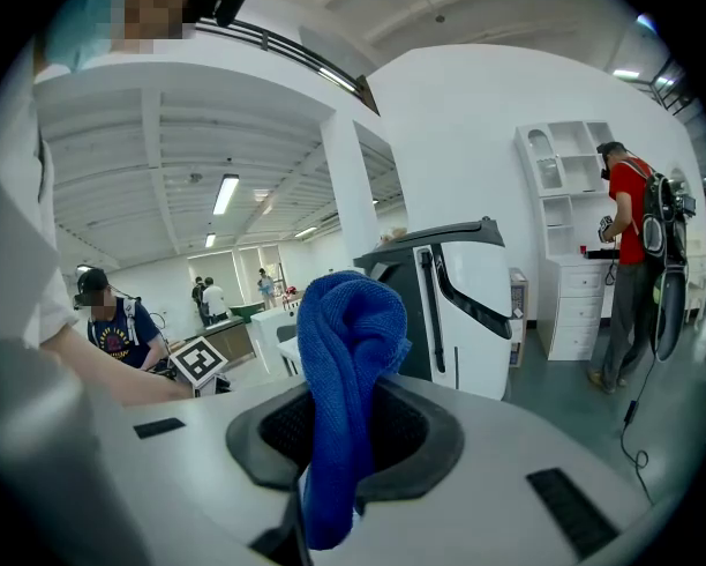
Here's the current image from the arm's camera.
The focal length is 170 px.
In camera coordinates, the spot at pixel (323, 186) has a depth of 3.24 meters.
Relative to the camera, the blue cloth @ (346, 363) sits at a depth of 0.08 meters.
As far as I can tell, the spot at pixel (441, 143) is 1.47 meters from the camera.
